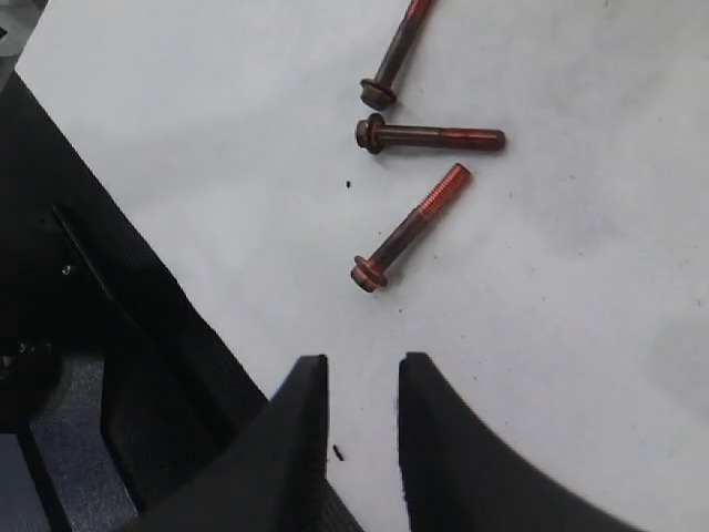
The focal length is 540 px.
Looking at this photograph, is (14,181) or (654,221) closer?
(654,221)

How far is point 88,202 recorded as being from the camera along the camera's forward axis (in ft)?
1.37

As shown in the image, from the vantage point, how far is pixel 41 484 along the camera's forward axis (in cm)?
37.1

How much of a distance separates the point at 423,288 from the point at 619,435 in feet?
0.32

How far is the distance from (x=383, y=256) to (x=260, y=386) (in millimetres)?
103

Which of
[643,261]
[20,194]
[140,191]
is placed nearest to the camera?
[643,261]

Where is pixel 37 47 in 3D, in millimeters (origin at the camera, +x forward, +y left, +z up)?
(527, 312, 187)

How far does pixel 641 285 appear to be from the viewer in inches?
8.03

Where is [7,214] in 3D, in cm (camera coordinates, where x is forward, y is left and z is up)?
(48.2, 31.2, 2.4)

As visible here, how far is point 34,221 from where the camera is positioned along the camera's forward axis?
1.478 feet

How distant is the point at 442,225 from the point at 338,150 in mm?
79

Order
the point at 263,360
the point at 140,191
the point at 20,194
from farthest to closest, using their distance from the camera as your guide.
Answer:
the point at 20,194, the point at 140,191, the point at 263,360

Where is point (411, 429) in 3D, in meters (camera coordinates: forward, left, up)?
(0.097, -0.009, -0.033)

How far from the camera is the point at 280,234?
1.009ft

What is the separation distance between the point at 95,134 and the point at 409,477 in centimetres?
41.9

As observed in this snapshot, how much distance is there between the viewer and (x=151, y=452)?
1.048 ft

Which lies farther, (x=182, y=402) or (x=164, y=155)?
(x=164, y=155)

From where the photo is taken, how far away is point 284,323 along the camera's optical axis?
0.29 m

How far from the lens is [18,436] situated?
0.40 m

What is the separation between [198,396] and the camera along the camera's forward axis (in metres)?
0.31

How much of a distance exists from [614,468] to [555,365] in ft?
0.13

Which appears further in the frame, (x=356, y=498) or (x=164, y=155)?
(x=164, y=155)

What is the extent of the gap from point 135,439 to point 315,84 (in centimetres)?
23.7
